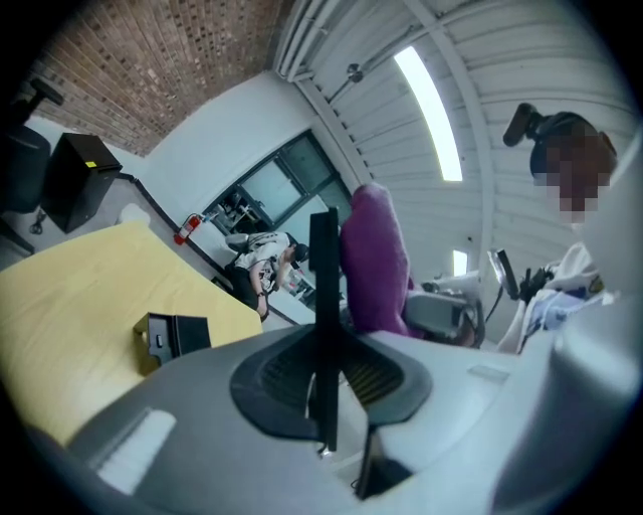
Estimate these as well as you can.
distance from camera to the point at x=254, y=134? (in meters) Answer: Roughly 1.57 meters.
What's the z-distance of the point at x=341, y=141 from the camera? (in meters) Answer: That's 2.02 meters.
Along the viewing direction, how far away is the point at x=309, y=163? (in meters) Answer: Somewhere near 2.32 meters.
